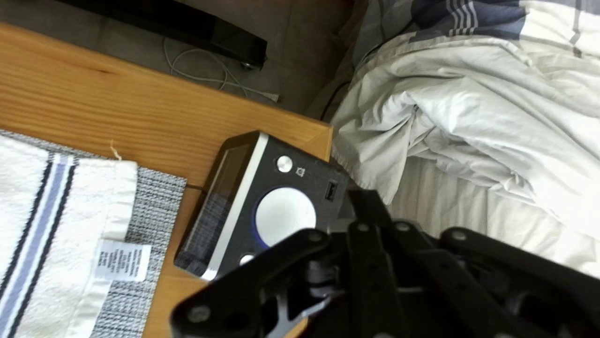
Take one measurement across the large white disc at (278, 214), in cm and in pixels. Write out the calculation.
True size ≈ 3.8 cm
Edges: (255, 225), (311, 201)
Size in the image = √((311 - 255)² + (225 - 201)²) = 61 px
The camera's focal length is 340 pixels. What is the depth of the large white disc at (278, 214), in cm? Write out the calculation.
Depth = focal length × true size / size in the image = 340 × 3.8 / 61 = 21.2 cm
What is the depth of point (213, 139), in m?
0.271
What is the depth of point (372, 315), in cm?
7.6
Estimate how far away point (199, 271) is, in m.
0.199
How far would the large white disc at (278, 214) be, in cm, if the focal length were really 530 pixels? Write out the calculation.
Depth = focal length × true size / size in the image = 530 × 3.8 / 61 = 33.0 cm
